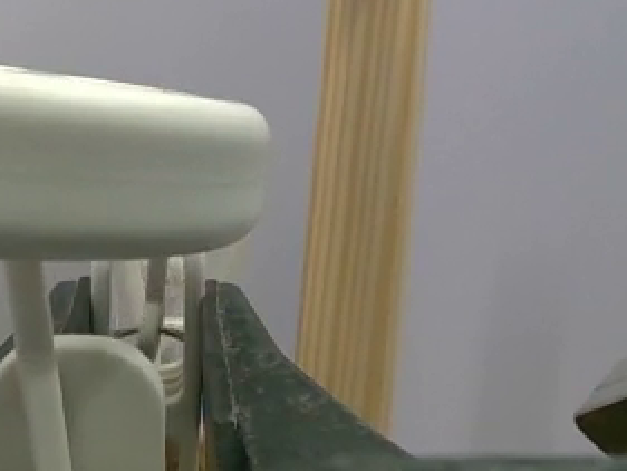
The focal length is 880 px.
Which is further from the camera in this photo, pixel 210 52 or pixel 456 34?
pixel 456 34

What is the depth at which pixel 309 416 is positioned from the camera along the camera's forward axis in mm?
89

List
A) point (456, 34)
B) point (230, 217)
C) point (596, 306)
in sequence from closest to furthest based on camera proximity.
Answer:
point (230, 217)
point (596, 306)
point (456, 34)

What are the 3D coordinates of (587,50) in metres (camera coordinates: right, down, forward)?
(0.167, -0.115, 0.563)

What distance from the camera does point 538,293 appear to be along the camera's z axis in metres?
0.583

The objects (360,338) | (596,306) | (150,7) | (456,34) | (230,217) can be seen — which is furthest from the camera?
(456,34)

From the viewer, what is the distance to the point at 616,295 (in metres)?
0.551

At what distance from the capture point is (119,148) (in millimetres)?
65

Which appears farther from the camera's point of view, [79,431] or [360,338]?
[360,338]

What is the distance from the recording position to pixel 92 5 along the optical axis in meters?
0.463

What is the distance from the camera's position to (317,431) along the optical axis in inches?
3.33

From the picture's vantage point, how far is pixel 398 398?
65.1 cm

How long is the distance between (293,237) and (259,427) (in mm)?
492

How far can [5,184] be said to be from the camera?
0.061m

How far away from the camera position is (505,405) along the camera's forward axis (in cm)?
59.8

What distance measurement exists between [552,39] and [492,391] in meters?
0.232

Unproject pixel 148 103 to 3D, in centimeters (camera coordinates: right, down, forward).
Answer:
(-1.3, -1.0, 6.8)

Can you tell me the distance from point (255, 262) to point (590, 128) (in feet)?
0.731

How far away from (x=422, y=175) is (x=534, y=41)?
118 mm

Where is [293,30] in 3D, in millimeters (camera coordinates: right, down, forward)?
(-14, -131, 559)

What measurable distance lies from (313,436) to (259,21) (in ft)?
1.586

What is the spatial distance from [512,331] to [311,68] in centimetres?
21.6

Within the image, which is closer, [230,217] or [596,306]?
[230,217]
